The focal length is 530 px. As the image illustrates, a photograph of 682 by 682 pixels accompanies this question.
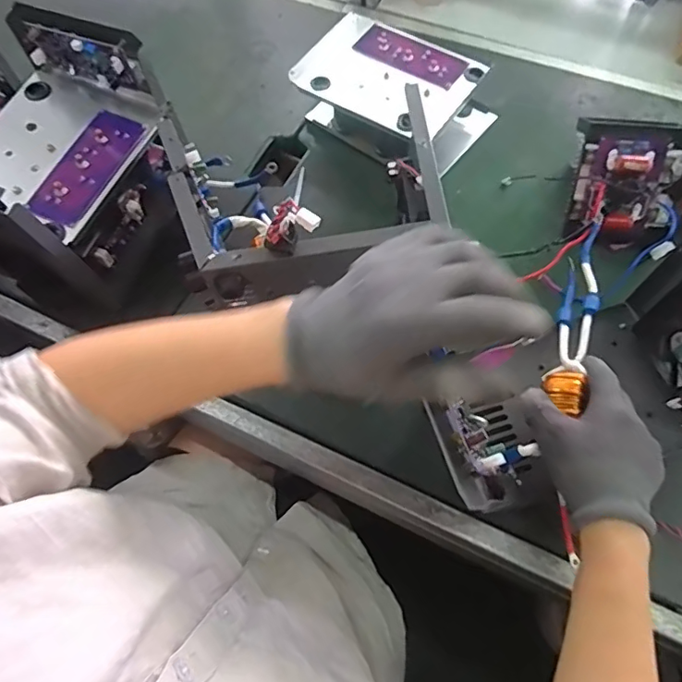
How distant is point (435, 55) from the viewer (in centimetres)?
63.9

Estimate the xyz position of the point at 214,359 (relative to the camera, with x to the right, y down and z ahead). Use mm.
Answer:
(-86, 13, 358)

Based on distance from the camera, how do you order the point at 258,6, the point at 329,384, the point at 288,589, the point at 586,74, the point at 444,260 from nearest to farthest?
the point at 444,260, the point at 329,384, the point at 288,589, the point at 586,74, the point at 258,6

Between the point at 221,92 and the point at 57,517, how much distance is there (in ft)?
2.017

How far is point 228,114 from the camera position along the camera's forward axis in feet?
2.364

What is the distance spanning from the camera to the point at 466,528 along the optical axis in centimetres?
47.6

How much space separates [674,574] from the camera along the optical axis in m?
0.435

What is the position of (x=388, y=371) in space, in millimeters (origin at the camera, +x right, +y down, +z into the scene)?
(26, 16, 287)

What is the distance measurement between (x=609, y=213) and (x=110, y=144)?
51.6 centimetres

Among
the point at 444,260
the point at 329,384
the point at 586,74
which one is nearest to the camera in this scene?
the point at 444,260

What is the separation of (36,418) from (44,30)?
15.35 inches

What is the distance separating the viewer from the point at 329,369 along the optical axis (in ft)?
1.027

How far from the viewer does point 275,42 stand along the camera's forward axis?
0.769 m

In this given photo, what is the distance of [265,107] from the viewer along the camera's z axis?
714 millimetres

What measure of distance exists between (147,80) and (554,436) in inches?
19.76

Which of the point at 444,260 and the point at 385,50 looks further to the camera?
the point at 385,50

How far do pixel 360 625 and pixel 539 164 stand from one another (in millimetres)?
554

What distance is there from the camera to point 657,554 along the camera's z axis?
1.446ft

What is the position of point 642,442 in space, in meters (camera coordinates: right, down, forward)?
(0.225, 0.075, 0.393)

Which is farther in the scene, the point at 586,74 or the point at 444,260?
the point at 586,74

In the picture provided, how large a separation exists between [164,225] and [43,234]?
16.1 centimetres

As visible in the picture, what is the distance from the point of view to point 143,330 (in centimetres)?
37.5

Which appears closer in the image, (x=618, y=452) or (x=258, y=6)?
(x=618, y=452)
